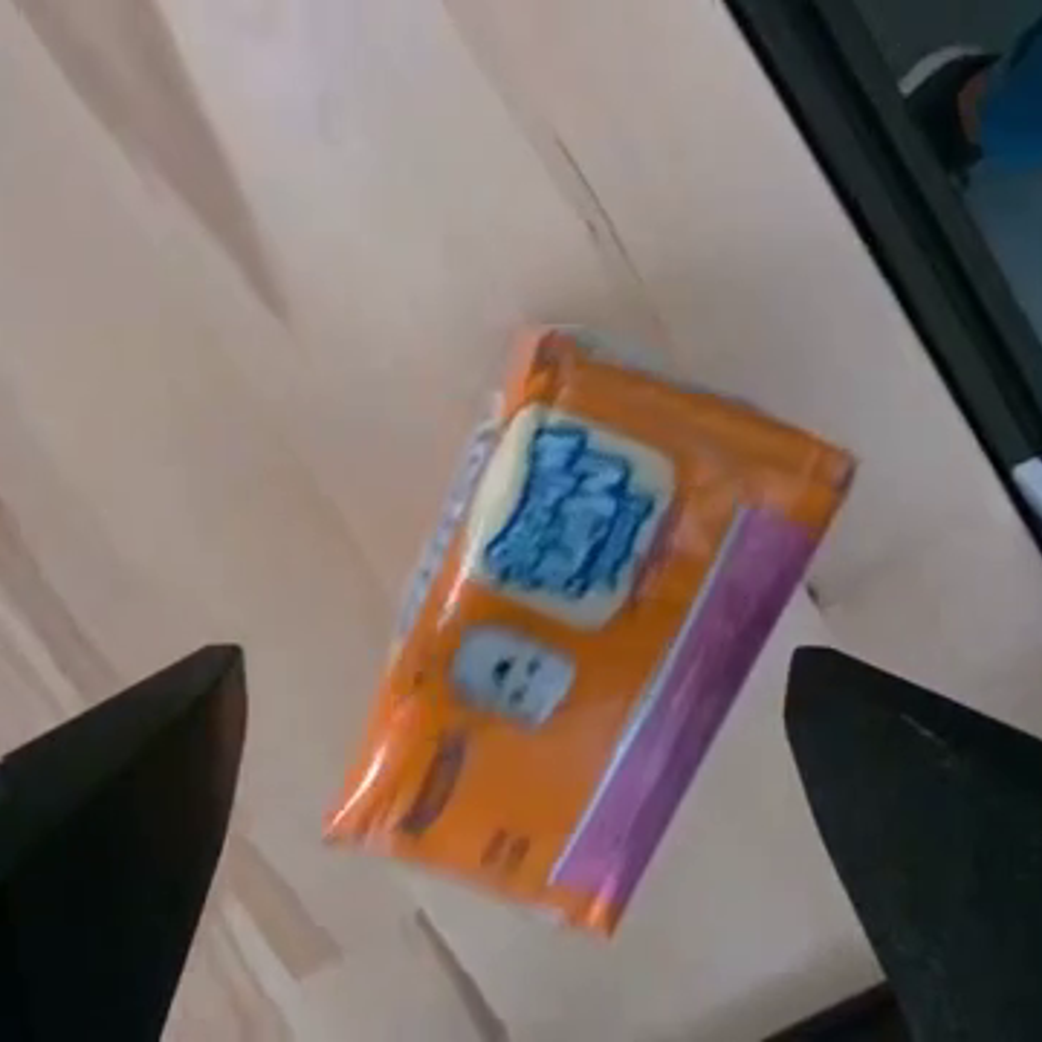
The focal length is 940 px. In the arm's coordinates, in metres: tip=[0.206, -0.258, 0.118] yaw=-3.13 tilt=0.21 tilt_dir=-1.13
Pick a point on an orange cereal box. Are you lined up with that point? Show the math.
Orange cereal box: at (646, 502)
Where the gripper would land: (529, 679)
Gap right in the image ≈ 0.013 m
Gap up in the image ≈ 0.022 m
Image right, in the arm's axes = (cos(yaw), sin(yaw)) = (cos(-3.13), sin(-3.13)) = (-1.000, -0.012)
Image up, in the arm's axes = (-sin(yaw), cos(yaw)) = (0.012, -1.000)
Move = gap right × image right + gap up × image up = 0.013 × (-1.000, -0.012) + 0.022 × (0.012, -1.000) = (-0.013, -0.022) m
New position = tip + move = (0.206, -0.258) + (-0.013, -0.022) = (0.193, -0.280) m
Length of the move = √((-0.013)² + (-0.022)²) = 0.026 m
Lined up (within 0.02 m)? 0.026 ≥ 0.02, so no
